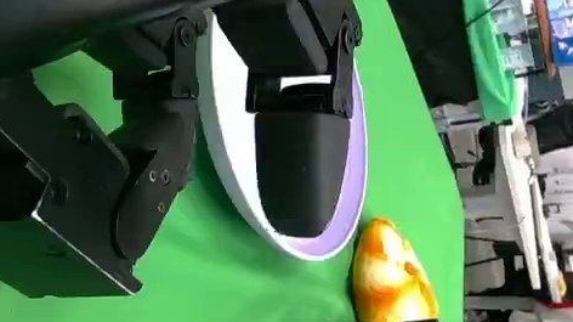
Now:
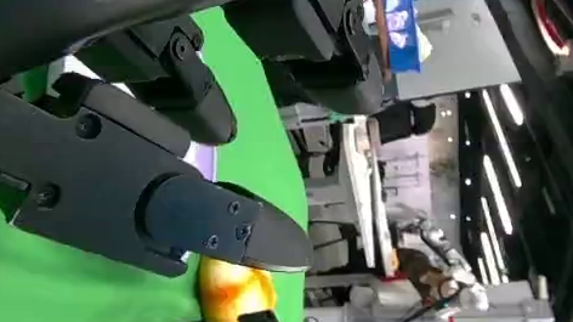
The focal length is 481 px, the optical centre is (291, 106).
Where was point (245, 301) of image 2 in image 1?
[404, 308]
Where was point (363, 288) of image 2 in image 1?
[525, 314]
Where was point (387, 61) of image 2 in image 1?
[550, 54]
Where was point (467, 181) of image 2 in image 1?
out of view
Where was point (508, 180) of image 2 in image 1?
out of view
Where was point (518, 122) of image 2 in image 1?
out of view
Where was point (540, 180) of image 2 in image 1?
out of view
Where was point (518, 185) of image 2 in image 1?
out of view
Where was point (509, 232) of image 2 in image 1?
out of view
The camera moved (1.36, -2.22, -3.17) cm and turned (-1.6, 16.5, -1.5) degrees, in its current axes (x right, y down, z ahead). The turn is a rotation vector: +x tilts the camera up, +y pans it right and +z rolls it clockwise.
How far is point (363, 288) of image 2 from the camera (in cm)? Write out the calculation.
Match in image 1: (525, 314)
Lens distortion: small
Without the rotation = (525, 314) rotated by (1.6, -16.5, 1.5) degrees = (365, 285)
Disparity in y = 285 - 288 = -3 px, too small to triangulate
Estimated depth: about 268.4 cm
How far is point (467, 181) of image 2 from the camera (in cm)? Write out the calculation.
Match in image 1: out of view, so can't triangulate
Estimated depth: about 578.2 cm
